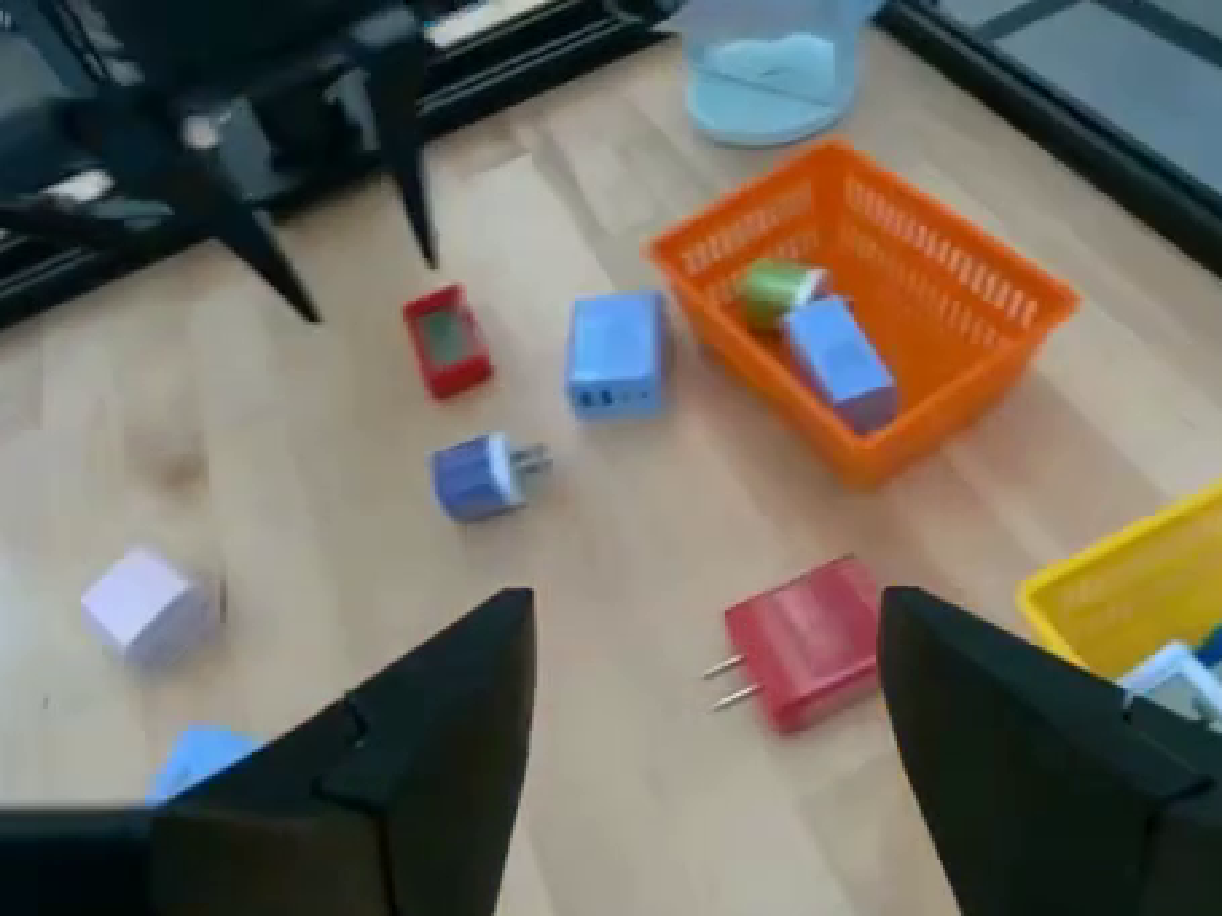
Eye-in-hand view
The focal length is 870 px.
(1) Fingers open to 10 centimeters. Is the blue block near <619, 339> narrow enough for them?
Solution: yes
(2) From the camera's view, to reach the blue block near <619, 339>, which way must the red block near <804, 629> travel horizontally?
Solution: left
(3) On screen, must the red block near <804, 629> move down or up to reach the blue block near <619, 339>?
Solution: up
